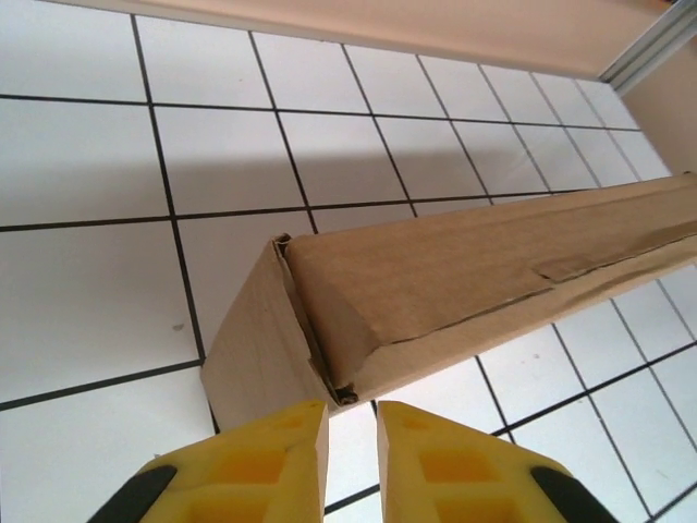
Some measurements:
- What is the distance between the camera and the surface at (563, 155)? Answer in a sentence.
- The surface at (563, 155) is at a depth of 529mm.
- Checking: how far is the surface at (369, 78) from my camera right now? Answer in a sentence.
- The z-distance from the camera to the surface at (369, 78) is 442mm.
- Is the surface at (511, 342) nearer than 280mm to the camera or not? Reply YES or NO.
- NO.
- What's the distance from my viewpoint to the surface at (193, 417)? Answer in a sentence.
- By my estimate, the surface at (193, 417) is 239mm from the camera.
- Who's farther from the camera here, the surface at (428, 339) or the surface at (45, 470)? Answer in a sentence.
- Of the surface at (428, 339) and the surface at (45, 470), the more remote from the camera is the surface at (45, 470).
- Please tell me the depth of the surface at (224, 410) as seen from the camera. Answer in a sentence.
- The surface at (224, 410) is at a depth of 219mm.
